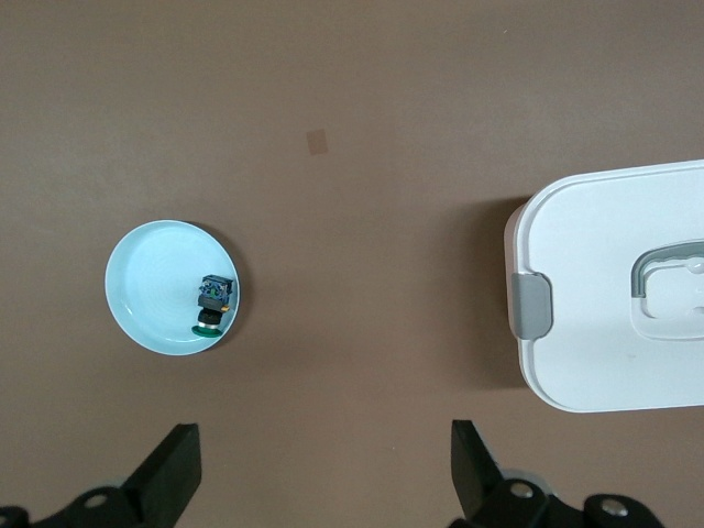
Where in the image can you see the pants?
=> I don't see any pants in this image.
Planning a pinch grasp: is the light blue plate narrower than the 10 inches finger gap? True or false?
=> True.
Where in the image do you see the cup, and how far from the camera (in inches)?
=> The camera can't see the cup from here.
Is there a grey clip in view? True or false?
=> True.
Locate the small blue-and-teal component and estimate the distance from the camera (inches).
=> (210,303), 21.9 inches
